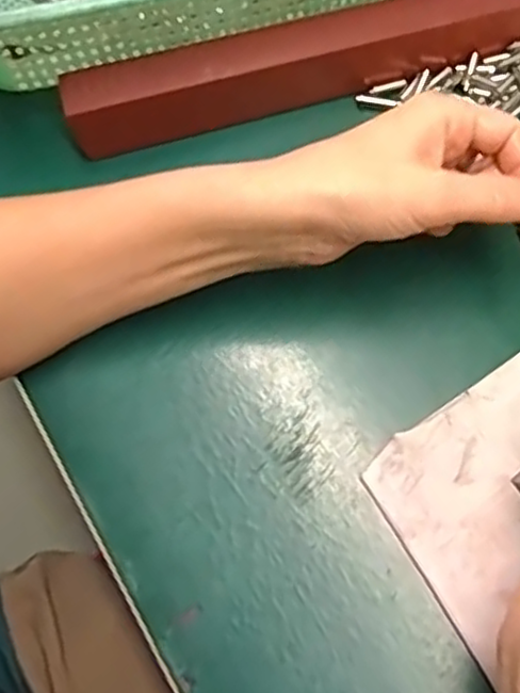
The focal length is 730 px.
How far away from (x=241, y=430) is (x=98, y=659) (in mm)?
189

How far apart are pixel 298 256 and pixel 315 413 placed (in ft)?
0.222

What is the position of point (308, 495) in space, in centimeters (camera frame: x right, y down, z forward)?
(2.2, 5.5, 30.6)

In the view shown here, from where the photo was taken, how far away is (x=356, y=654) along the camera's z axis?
0.941 ft

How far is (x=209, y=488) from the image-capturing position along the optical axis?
311 mm

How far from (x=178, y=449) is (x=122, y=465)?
0.073 ft

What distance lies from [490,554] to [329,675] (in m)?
0.071

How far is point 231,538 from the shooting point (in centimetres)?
30.3

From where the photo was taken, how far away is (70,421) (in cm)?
32.9

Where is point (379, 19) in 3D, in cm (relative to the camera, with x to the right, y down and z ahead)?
(5.9, -16.5, 33.9)

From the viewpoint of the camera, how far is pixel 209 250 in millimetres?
287

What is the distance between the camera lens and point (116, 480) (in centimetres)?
31.9

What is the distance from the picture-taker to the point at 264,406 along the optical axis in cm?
31.9

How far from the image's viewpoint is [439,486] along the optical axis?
11.75 inches

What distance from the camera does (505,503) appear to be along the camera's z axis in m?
0.293

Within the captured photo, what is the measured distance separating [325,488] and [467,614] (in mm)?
69

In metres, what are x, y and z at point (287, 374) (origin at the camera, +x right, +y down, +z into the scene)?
(0.013, 0.010, 0.322)

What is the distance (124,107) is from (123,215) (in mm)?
85
